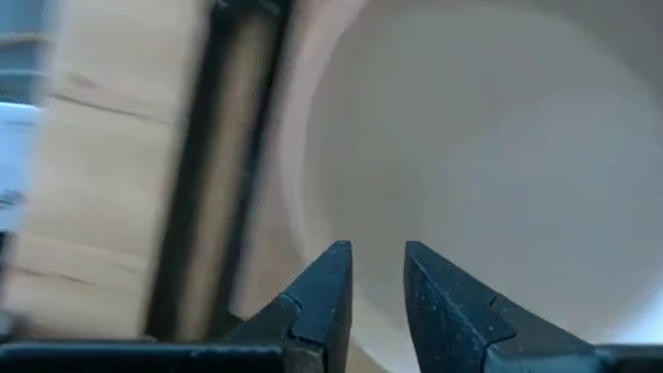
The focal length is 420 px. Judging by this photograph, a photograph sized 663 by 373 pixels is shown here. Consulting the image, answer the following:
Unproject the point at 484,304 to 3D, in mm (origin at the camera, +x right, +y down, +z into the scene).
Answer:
(26, 20, 70)

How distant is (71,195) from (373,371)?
0.277 m

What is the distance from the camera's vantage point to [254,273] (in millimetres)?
331

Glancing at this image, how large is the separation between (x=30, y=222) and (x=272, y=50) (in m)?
0.230

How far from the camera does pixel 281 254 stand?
1.088 ft

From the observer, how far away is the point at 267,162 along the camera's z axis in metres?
0.323

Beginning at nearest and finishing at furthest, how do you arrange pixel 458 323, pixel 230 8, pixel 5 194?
pixel 458 323 → pixel 230 8 → pixel 5 194

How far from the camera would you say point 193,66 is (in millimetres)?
322

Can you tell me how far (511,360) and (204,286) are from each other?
308mm

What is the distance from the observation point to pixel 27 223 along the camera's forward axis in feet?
1.072

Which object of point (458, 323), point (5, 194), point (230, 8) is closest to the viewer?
point (458, 323)

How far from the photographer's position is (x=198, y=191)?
1.068ft

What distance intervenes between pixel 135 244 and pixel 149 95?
0.116 m

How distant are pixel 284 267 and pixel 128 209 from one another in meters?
0.129

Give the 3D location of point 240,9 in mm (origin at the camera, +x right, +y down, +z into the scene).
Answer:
(-67, -130, 307)

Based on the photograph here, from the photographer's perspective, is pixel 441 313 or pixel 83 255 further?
pixel 83 255

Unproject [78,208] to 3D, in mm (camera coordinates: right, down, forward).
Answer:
(-196, 17, 327)

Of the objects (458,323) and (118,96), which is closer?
(458,323)

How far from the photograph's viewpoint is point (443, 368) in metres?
0.075

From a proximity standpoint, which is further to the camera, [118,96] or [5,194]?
[5,194]

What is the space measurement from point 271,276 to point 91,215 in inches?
5.78

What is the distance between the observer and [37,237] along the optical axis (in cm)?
32.7

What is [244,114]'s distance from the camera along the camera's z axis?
0.324m
